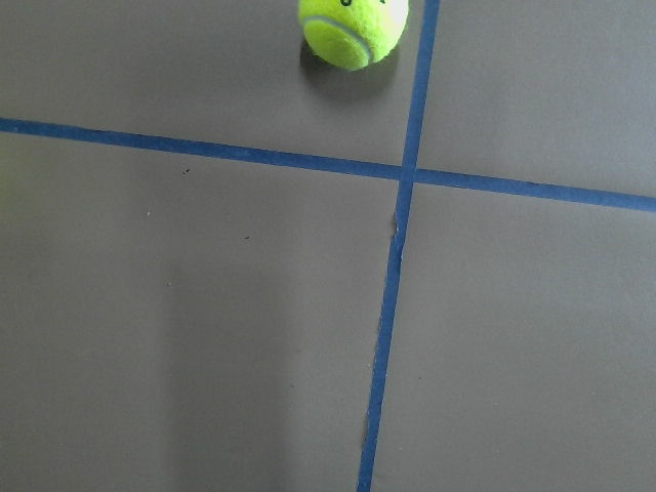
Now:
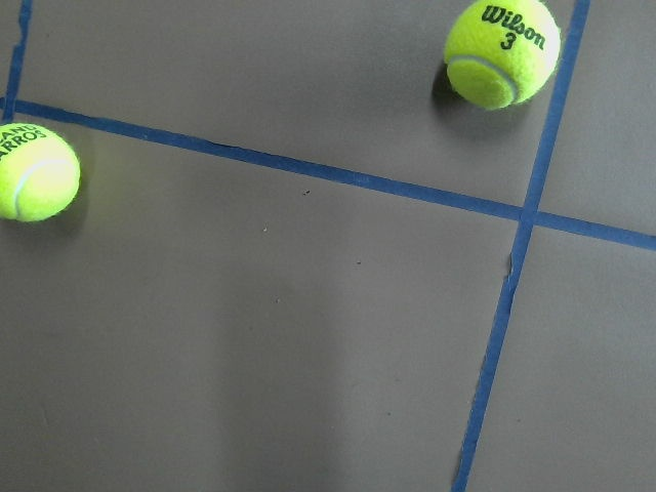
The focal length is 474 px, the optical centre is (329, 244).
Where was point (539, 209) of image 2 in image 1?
[417, 166]
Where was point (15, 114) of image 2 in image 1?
out of view
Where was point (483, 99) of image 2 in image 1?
[339, 59]
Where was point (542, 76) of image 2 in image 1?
[393, 31]
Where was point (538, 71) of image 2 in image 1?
[385, 25]
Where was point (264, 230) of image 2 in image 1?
[148, 213]
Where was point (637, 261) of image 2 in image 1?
[516, 209]
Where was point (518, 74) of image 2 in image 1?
[363, 30]
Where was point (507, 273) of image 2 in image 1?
[393, 233]
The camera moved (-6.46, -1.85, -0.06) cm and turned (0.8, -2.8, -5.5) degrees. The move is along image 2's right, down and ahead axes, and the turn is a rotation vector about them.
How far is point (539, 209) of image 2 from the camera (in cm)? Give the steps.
Match in image 1: (417, 166)
Lens distortion: small
Without the rotation = (417, 166) rotated by (-0.8, 2.8, 5.5) degrees = (448, 182)
Shift in x = 448 − 539 = -91 px
Pixels from centre = 448 − 329 = 119 px
Depth = (focal length × move right − pixels from centre × move ahead) / shift = (474 × (-6.46) − 119 × (-0.06)) / (-91) = (-3062.04 − (-7.14)) / (-91) = -3054.9 / (-91) = 33.6 cm
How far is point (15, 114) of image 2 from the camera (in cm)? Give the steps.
Match in image 1: out of view, so can't triangulate
Depth ≈ 36.6 cm
